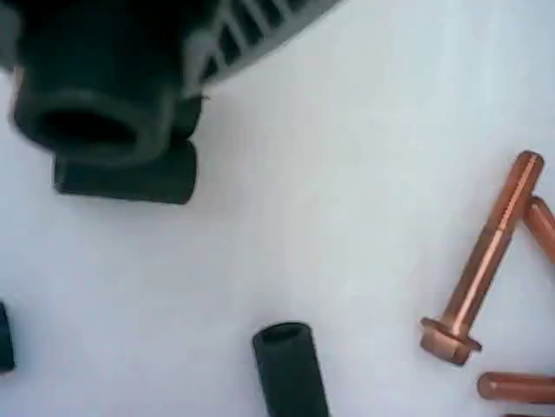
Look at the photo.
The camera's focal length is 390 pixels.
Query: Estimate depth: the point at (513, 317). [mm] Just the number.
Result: 201
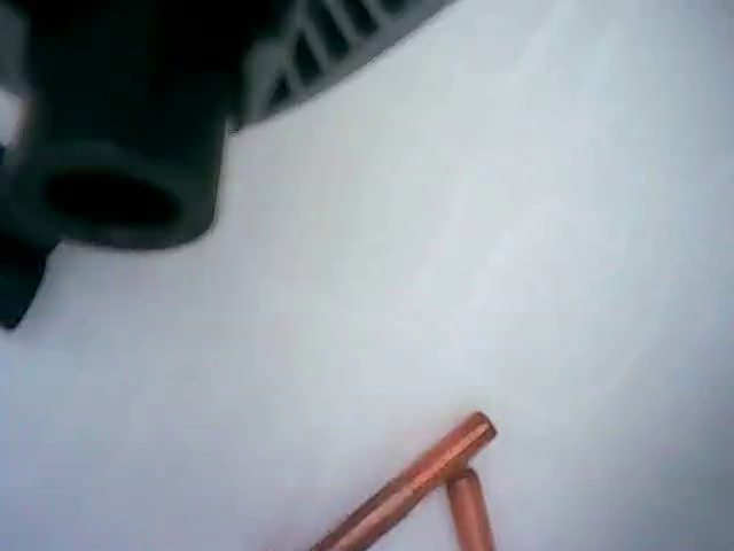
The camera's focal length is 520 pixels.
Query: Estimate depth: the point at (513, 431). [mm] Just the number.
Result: 244
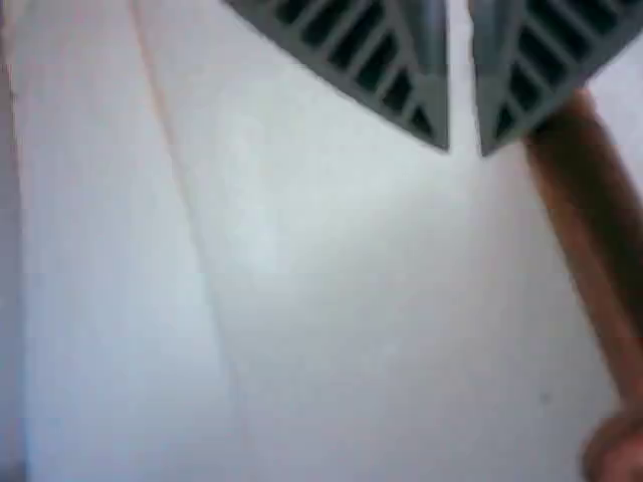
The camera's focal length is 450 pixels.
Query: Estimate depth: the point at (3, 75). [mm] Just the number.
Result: 114
